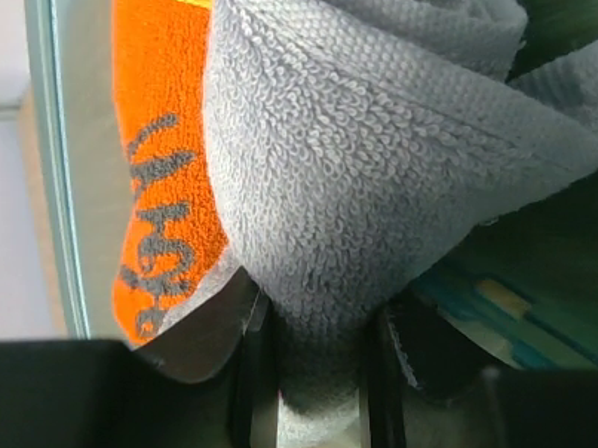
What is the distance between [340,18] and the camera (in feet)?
0.268

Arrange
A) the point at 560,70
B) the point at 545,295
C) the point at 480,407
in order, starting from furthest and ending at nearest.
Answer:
the point at 545,295, the point at 560,70, the point at 480,407

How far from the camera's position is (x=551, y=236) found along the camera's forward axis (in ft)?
0.421

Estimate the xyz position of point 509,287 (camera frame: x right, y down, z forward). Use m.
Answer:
(0.052, 0.015, 0.141)

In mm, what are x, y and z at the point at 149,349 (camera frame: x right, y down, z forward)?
(-20, 17, 82)

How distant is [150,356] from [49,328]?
3.387 feet

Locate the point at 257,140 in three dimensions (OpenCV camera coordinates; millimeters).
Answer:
(-7, -14, 94)

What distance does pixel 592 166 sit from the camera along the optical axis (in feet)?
0.311

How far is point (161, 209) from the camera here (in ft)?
0.497

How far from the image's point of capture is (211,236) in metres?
0.144

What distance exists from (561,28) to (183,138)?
3.48 inches

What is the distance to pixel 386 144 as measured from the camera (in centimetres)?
8.5

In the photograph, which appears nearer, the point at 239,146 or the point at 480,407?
the point at 480,407

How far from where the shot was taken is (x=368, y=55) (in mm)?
82

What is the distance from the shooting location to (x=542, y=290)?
0.437ft

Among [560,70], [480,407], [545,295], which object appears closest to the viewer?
[480,407]

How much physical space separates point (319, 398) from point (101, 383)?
80 millimetres

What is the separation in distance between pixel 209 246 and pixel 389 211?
0.065m

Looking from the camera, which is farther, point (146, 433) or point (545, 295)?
point (545, 295)

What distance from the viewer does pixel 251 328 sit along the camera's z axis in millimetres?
92

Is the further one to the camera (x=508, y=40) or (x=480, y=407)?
(x=508, y=40)

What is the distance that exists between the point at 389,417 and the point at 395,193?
0.107ft

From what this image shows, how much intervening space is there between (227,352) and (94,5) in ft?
1.216
